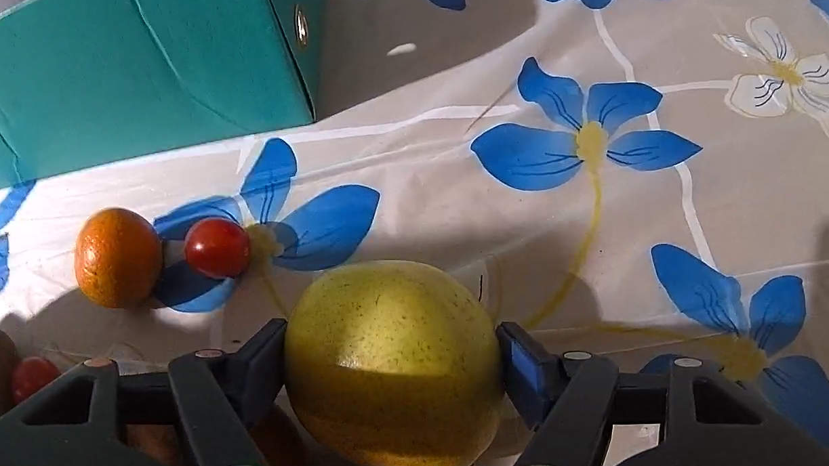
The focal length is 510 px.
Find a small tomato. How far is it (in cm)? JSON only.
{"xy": [36, 375], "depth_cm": 16.4}
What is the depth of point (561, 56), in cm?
24.3
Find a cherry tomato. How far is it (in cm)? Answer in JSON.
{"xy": [217, 248], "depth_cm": 18.8}
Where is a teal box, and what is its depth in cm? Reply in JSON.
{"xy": [114, 60], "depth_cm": 19.2}
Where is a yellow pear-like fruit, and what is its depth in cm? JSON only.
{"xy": [395, 365], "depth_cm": 10.5}
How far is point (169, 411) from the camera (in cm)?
8.4
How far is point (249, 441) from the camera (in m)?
0.065
